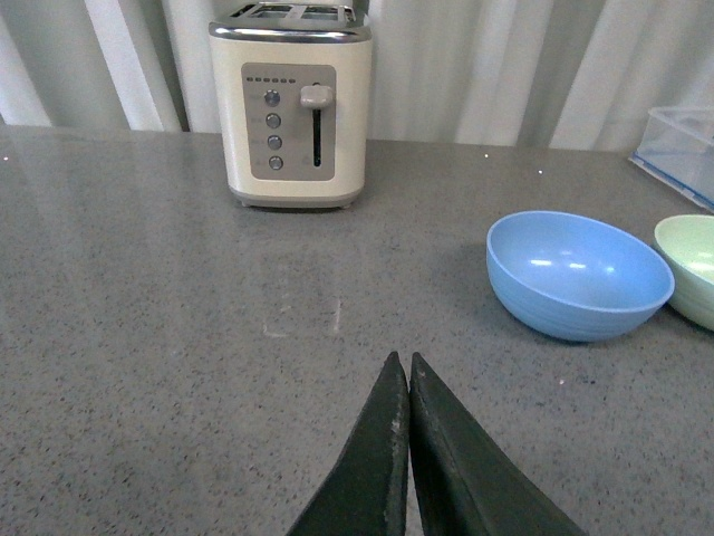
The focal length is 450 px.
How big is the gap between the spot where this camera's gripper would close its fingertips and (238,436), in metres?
0.194

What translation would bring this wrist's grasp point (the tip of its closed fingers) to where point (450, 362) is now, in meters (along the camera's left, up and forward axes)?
(-0.058, -0.041, 0.216)

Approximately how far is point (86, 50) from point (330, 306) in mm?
588

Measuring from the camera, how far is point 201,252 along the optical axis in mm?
420

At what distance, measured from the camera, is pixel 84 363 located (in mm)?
303

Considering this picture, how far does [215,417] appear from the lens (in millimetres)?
272

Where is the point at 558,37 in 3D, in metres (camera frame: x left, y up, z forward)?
(-0.292, 0.343, 0.638)

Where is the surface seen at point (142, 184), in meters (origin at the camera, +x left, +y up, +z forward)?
(0.262, 0.110, 0.541)

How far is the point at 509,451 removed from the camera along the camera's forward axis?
0.261 meters

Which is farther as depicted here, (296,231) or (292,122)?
(296,231)

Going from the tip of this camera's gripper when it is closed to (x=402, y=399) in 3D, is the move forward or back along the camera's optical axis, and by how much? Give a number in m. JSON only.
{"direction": "back", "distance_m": 0.020}

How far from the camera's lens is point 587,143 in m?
0.705

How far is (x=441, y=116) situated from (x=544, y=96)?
0.536 feet

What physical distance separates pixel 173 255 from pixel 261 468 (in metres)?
0.243

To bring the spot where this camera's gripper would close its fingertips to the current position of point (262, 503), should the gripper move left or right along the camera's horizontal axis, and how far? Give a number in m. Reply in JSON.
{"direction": "left", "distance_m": 0.058}

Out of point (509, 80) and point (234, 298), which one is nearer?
point (234, 298)

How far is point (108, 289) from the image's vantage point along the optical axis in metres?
0.371

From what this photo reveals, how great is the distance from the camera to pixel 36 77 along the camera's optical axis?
25.94 inches

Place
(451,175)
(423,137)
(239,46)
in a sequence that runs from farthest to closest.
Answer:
(423,137) → (451,175) → (239,46)

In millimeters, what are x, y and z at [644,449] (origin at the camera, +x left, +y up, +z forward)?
(-174, -105, 266)

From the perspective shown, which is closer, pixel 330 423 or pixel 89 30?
pixel 330 423

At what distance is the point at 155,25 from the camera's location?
62.7 centimetres

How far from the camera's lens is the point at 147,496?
0.758 ft

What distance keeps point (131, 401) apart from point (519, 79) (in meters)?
0.642

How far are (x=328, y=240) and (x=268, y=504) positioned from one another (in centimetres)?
26.7

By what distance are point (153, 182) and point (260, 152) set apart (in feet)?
0.618

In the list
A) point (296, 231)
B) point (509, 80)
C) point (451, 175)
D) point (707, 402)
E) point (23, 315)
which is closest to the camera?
point (707, 402)
